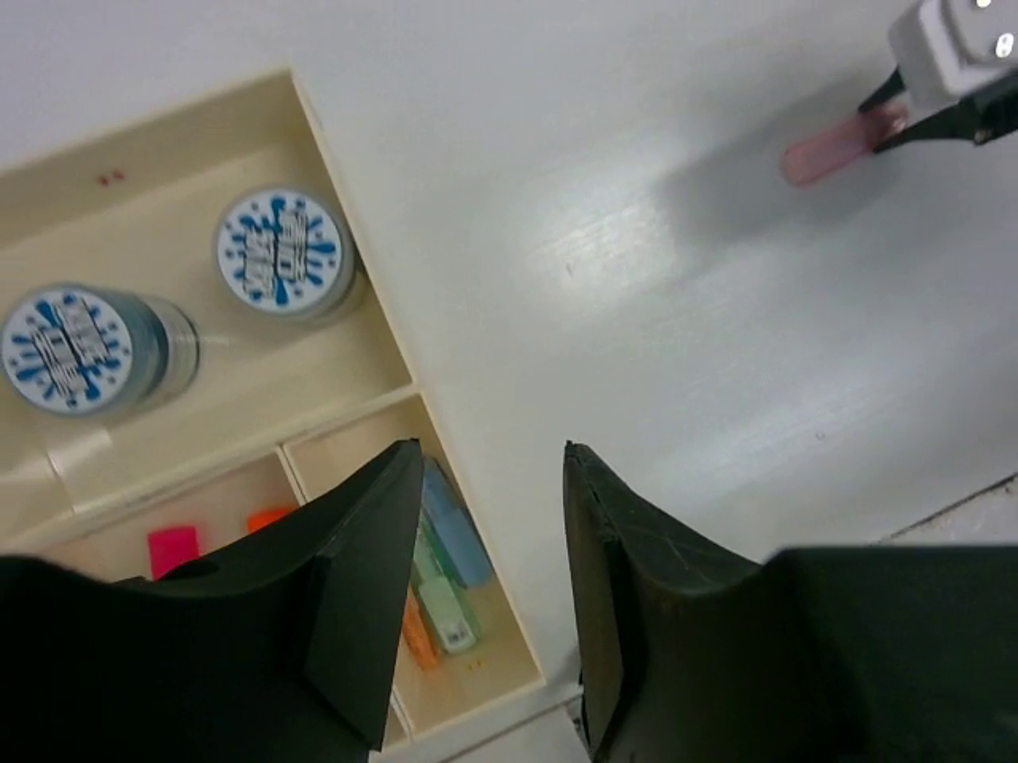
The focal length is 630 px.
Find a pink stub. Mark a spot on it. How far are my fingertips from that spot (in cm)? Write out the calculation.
Where the fingertips would meet: at (486, 460), depth ≈ 14.9 cm
Pink stub: at (829, 151), depth ≈ 38.4 cm
Forward = object depth - fingertip depth = 38.4 - 14.9 = 23.5 cm
Right of the fingertips ≈ 20.2 cm
Down from the fingertips ≈ -16.2 cm
Straight-line distance = √(forward² + right² + down²) = √(23.5² + 20.2² + (-16.2)²) = 35.0 cm
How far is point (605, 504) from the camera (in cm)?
10.3
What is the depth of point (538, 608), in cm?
39.2
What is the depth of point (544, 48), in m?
0.38
